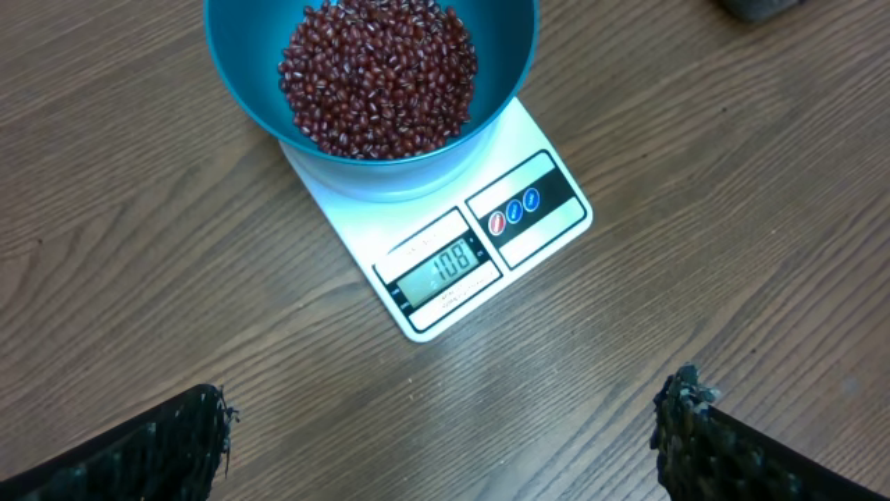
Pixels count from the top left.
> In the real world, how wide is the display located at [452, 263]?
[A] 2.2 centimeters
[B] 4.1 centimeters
A
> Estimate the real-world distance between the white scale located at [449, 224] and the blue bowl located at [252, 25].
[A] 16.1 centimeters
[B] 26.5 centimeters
A
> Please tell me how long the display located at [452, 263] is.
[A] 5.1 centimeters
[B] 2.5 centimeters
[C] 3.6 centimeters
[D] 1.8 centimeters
A
